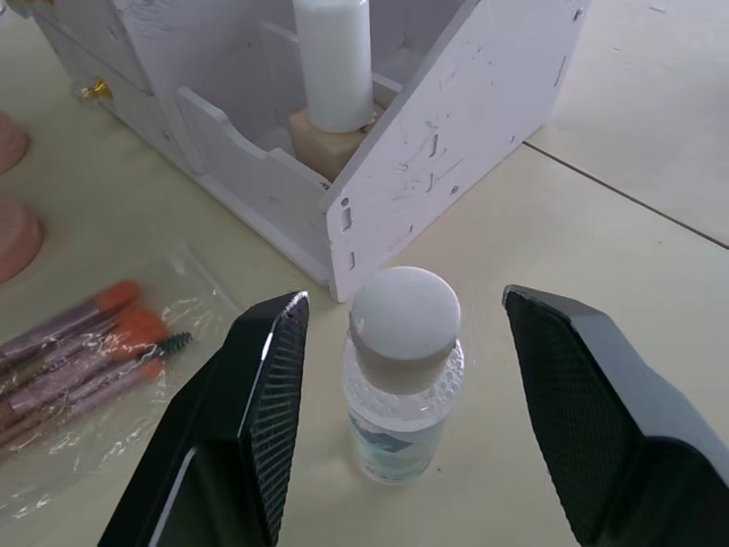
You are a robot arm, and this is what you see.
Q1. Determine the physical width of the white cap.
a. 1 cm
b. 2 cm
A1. b

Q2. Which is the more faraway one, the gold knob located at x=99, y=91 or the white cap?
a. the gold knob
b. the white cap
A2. a

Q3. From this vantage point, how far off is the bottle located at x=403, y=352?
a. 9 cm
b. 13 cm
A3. a

